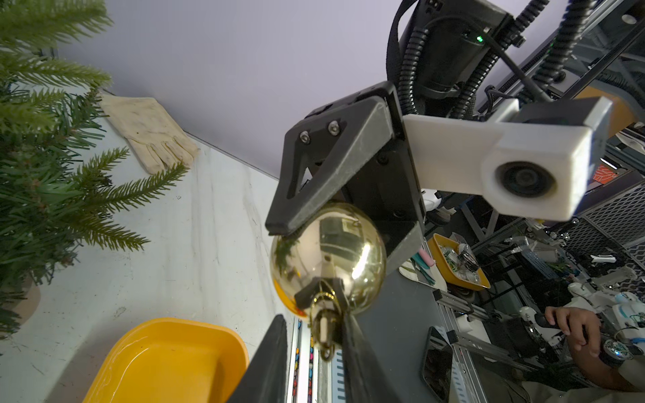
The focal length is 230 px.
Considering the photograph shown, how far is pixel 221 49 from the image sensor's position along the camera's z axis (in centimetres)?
54.5

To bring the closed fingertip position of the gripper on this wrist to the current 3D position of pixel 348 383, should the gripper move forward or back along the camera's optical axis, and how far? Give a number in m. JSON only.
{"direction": "back", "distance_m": 0.020}

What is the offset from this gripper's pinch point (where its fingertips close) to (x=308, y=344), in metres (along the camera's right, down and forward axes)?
(-0.019, 0.221, 0.354)

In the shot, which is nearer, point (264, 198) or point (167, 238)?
point (167, 238)

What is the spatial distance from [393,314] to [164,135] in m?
0.744

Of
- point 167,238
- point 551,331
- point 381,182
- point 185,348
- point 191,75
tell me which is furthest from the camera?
point 551,331

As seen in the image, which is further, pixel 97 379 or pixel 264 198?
pixel 264 198

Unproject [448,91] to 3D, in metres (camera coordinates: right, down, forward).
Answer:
(0.107, -0.082, 0.184)

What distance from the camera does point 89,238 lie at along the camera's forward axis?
0.196m

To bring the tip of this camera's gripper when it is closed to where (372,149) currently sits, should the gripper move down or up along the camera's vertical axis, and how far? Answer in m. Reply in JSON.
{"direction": "up", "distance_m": 0.074}

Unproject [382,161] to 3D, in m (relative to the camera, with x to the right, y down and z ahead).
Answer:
(0.040, -0.022, 0.142)

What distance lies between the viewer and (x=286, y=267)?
9.9cm

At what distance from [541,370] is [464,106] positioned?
1.141m

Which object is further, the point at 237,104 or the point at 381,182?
the point at 237,104

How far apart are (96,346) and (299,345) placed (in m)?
0.305

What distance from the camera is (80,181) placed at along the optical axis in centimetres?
20.0

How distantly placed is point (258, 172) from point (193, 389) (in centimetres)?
48.4

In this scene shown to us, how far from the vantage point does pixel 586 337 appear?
56.4 centimetres

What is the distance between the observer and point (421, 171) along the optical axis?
15.6cm

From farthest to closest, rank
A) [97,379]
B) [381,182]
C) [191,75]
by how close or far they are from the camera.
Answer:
[191,75] > [97,379] > [381,182]

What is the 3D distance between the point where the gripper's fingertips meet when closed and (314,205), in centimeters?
4.8

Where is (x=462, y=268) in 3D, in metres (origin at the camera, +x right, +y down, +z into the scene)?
(0.781, 0.353, 1.215)

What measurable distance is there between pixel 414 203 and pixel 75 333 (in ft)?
1.434

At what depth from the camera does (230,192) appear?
1.885ft

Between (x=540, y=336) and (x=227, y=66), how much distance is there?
125.3 cm

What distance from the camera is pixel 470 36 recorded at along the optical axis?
0.505ft

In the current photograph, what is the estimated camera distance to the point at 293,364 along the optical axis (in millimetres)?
414
